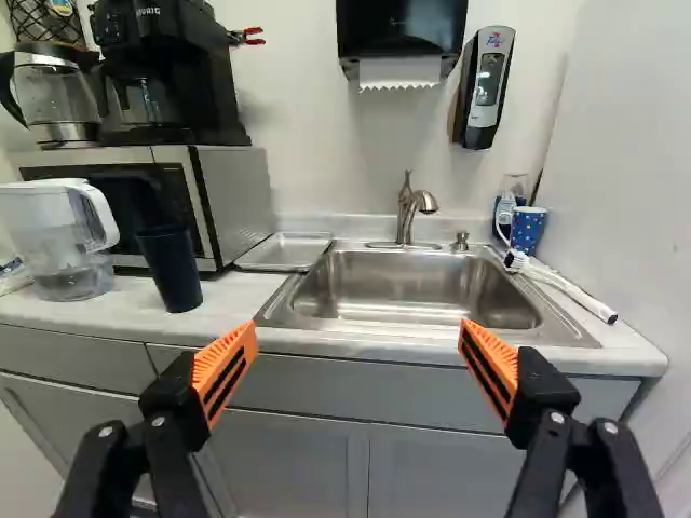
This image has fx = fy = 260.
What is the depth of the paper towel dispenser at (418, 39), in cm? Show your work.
True size ≈ 28.7 cm
Edges: (338, 39), (462, 39)
Apparent size = 462 - 338 = 124 px
Distance from the camera = focal length * true size / apparent size = 260 * 28.7 / 124 = 60.2 cm
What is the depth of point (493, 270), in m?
0.741
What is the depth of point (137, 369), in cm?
52.7
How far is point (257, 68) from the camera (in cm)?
81.8
